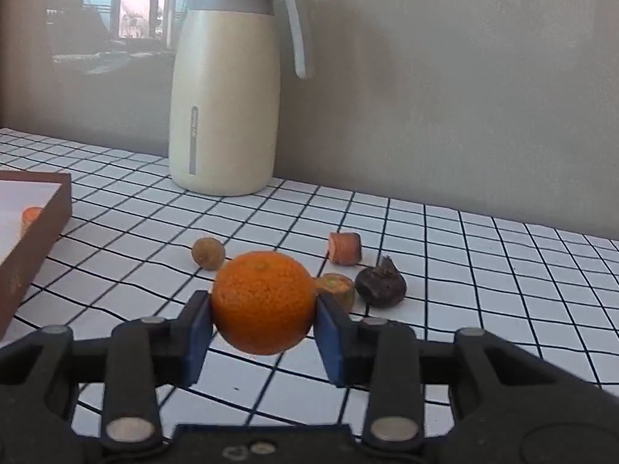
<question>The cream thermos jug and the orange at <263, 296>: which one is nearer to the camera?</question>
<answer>The orange</answer>
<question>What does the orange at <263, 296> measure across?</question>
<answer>Around 31 millimetres</answer>
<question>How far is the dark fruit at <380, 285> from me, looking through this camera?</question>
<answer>Around 331 millimetres</answer>
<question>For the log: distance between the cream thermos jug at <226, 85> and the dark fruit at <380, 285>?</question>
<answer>Around 282 millimetres</answer>
